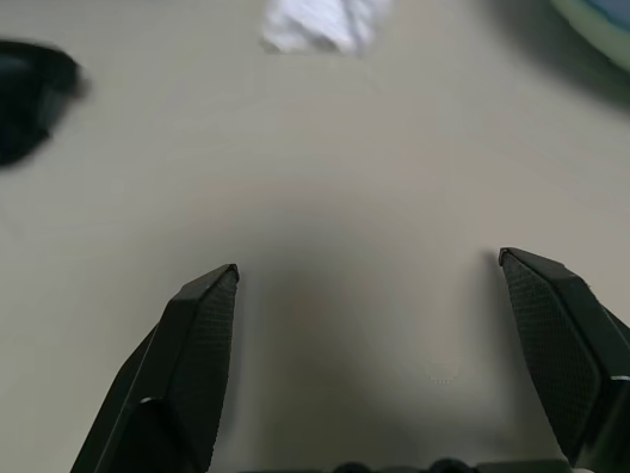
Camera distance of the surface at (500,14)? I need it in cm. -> 20.5 centimeters
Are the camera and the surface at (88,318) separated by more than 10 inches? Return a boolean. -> false
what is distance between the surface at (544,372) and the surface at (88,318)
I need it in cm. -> 14.9 centimeters
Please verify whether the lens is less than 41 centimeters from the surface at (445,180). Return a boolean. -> true
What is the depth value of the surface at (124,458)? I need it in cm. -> 7.2 centimeters
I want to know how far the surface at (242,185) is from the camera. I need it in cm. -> 18.7 centimeters
